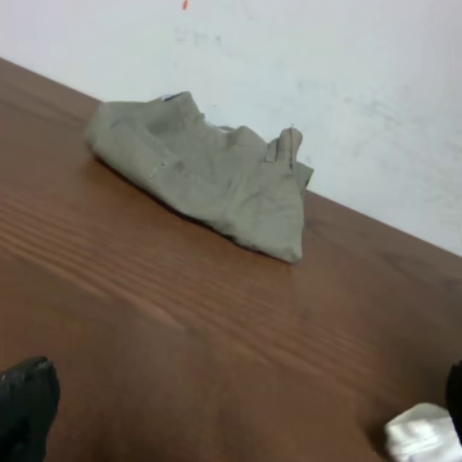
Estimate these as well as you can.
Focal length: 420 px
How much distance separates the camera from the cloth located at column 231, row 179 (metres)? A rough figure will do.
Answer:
0.46
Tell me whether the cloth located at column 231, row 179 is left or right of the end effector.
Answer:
left
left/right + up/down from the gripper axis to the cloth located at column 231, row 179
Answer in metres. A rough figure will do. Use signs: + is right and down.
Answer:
-0.03, 0.08
